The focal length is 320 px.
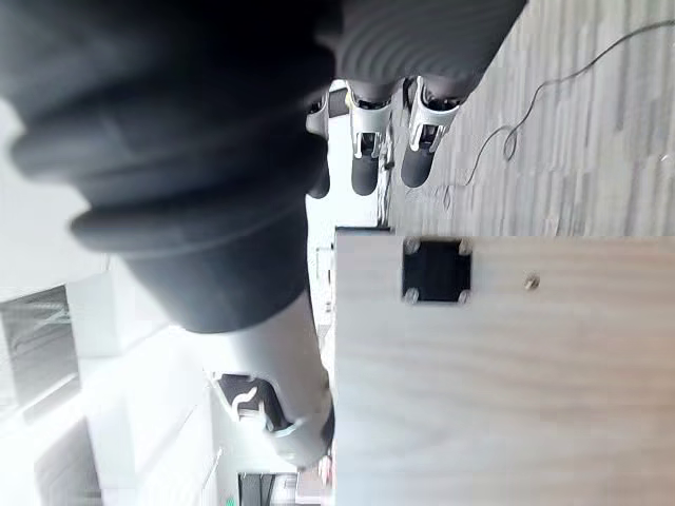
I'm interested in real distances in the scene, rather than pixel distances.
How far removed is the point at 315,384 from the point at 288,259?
4.2 centimetres

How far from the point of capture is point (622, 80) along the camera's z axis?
86.9 centimetres

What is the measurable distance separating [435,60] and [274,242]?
0.052m

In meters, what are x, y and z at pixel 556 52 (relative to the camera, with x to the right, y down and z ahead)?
(0.809, -0.753, 1.122)

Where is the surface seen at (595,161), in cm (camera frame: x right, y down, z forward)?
(82.5, -31.7, 98.1)

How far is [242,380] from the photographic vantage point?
8.0 cm

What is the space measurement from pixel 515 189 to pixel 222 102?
1647mm

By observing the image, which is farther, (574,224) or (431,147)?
(574,224)

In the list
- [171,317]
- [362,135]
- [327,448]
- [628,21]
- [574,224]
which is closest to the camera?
[171,317]

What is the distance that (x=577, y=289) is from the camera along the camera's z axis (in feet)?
0.687

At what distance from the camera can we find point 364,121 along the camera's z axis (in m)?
0.152

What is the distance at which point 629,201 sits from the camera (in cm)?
87.0

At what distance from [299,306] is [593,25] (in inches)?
55.39

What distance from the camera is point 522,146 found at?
135.6 centimetres

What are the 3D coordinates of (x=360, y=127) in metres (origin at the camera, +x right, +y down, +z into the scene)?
(0.016, -0.067, 0.155)

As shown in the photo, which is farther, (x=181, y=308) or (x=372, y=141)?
(x=372, y=141)

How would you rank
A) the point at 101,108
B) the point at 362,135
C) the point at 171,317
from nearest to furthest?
the point at 101,108
the point at 171,317
the point at 362,135

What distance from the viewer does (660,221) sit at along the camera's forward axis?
2.573ft

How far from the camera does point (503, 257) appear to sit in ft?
0.713

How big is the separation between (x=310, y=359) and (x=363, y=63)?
71mm

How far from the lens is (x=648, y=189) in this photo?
0.815 m

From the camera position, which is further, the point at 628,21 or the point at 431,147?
the point at 628,21
